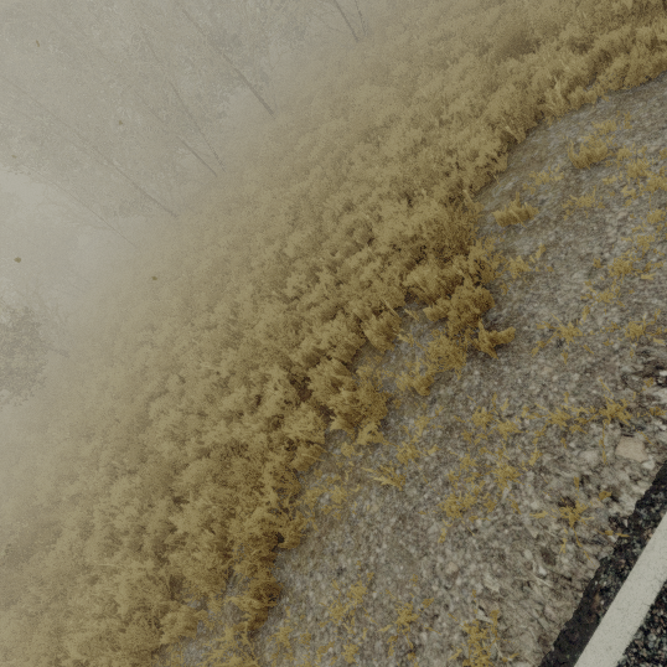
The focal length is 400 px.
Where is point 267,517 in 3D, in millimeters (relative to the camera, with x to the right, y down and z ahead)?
(-728, 2042, 4422)

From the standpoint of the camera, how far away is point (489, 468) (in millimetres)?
3607

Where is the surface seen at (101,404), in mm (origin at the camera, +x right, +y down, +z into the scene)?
(-6435, 1979, 11273)

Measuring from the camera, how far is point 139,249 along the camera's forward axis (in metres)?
20.4

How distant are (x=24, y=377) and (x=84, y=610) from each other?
11.4 metres

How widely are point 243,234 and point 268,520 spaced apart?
350 inches

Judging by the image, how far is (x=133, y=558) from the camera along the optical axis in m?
5.95

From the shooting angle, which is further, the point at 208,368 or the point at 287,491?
the point at 208,368

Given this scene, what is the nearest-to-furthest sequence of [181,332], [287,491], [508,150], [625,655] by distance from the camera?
1. [625,655]
2. [287,491]
3. [508,150]
4. [181,332]

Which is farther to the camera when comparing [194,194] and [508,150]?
[194,194]

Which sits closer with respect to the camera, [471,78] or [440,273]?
[440,273]

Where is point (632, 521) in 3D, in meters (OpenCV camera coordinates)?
(2.10, 1.32, 2.69)

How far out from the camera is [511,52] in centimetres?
767

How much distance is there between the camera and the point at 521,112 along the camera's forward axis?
242 inches

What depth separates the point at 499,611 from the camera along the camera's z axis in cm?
292

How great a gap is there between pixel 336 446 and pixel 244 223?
891 centimetres

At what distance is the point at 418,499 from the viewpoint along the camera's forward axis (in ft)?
12.7

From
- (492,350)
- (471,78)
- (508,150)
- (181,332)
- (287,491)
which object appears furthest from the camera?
(181,332)

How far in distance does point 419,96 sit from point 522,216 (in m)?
5.65

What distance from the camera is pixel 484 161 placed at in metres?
6.05

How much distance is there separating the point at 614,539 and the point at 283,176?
1194 centimetres

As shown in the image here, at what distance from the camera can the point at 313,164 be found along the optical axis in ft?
37.5

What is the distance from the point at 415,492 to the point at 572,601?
1.53 meters
